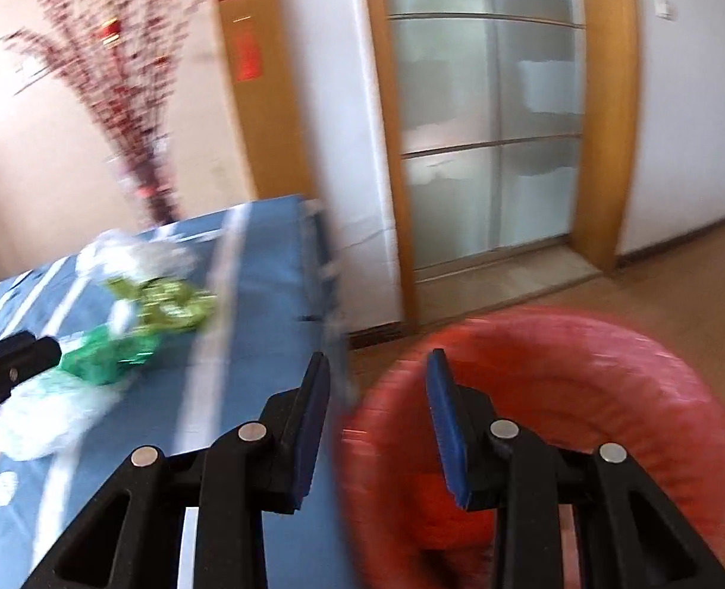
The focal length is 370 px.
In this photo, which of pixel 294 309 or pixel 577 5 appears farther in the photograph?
pixel 577 5

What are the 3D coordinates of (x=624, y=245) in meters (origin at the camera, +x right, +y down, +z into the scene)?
(1.191, -0.204, 1.358)

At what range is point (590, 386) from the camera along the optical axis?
11.49 inches

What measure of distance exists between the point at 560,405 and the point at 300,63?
0.88m

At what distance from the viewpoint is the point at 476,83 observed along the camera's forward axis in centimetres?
112.7

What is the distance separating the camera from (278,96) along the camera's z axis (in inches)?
30.78

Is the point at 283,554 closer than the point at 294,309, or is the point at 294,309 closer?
the point at 283,554

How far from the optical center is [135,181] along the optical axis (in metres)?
0.55

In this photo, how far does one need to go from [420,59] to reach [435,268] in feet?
2.84

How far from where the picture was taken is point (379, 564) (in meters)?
0.15

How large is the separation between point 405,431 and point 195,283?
0.920 feet

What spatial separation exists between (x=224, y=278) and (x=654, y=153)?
1.66m

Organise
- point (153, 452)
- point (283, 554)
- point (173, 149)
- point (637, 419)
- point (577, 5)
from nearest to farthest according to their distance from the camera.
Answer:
1. point (153, 452)
2. point (283, 554)
3. point (637, 419)
4. point (173, 149)
5. point (577, 5)

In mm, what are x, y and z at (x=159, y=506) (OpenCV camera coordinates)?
(-42, 45, 59)

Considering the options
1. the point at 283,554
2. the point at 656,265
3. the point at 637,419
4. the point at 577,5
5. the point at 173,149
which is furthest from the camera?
the point at 656,265

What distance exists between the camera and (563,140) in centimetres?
131.8

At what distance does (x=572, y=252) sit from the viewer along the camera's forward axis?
157.6 centimetres

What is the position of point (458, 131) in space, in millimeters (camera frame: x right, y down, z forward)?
(352, -600, 1232)

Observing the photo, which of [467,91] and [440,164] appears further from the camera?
[440,164]

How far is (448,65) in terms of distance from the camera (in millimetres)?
1073

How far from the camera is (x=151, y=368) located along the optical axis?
28.2cm

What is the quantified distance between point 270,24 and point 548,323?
850 mm

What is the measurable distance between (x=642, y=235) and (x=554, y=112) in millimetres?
725
